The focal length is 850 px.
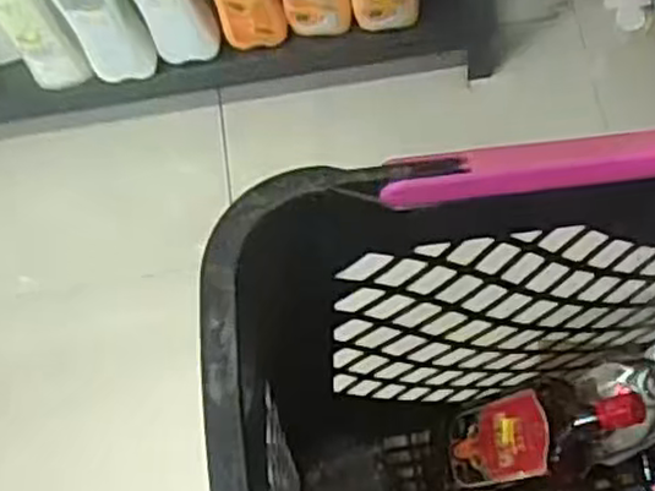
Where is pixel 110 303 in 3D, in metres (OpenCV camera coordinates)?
(-0.351, 0.098, 1.441)

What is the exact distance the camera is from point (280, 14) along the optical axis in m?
1.214

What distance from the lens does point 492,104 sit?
4.709 ft

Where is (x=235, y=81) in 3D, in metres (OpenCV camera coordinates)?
(-0.133, -0.249, 1.334)

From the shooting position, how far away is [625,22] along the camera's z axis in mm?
1333

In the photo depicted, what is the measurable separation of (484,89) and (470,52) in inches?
6.72

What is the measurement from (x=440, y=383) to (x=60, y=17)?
2.447ft

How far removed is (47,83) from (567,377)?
2.899 ft

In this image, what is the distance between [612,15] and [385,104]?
0.395m

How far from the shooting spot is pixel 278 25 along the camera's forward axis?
1224 millimetres

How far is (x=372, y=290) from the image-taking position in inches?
23.95

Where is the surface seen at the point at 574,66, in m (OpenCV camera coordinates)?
(0.413, -0.294, 1.381)

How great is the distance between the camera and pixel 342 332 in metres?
0.663

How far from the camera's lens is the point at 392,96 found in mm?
1439

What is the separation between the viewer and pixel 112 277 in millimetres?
1452

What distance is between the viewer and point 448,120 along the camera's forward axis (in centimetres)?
145.5
